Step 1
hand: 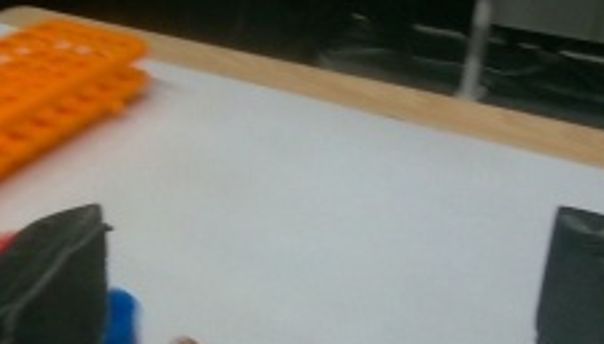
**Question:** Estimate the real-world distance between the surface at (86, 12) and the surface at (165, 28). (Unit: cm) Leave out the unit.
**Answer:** 26.0

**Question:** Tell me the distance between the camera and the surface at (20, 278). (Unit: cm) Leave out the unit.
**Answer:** 6.6

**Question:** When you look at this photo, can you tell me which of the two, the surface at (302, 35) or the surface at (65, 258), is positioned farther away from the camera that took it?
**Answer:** surface at (302, 35)

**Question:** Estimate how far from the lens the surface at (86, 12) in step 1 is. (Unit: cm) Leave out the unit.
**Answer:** 180.4

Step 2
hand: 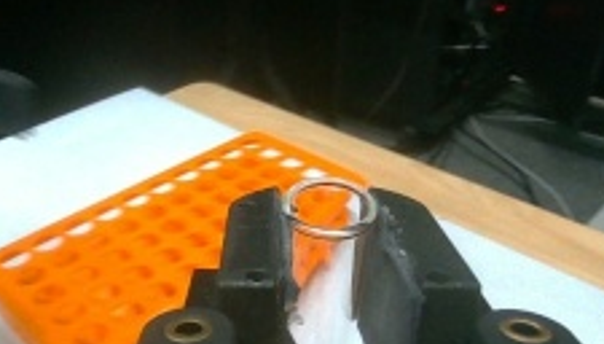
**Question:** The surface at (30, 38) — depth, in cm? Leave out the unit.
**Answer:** 117.6

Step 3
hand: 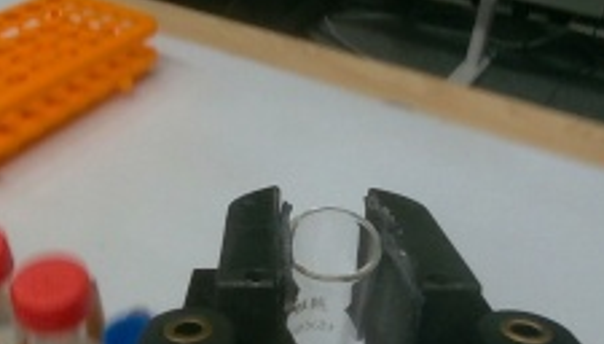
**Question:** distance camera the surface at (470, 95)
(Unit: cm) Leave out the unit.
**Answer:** 53.6

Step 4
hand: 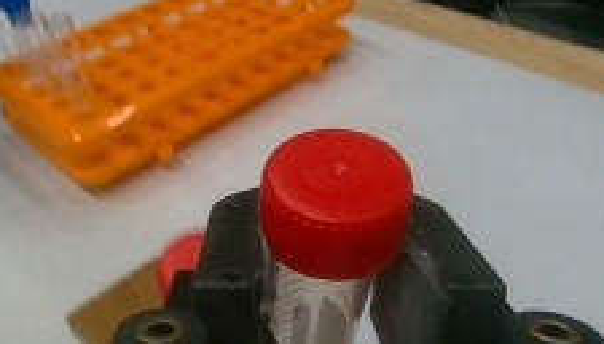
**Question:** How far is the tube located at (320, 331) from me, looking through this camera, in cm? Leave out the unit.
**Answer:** 8.2

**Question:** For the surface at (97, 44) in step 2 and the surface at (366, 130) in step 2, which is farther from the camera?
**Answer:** surface at (366, 130) in step 2

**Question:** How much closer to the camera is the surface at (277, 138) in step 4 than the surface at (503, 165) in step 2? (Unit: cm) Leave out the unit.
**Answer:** 141.2

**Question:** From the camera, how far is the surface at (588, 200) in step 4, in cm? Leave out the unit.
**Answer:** 32.7

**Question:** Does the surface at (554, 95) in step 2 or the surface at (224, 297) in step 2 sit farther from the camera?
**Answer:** surface at (554, 95) in step 2

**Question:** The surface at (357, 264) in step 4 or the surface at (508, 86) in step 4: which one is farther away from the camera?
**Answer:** surface at (508, 86) in step 4

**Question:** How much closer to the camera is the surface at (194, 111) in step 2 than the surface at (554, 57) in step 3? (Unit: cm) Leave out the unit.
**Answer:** 132.1

